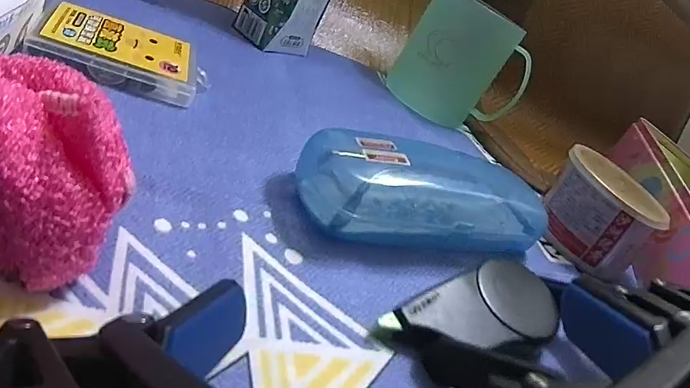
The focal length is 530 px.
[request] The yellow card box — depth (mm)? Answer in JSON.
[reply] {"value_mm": 218}
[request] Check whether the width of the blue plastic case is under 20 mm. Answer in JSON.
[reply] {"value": false}
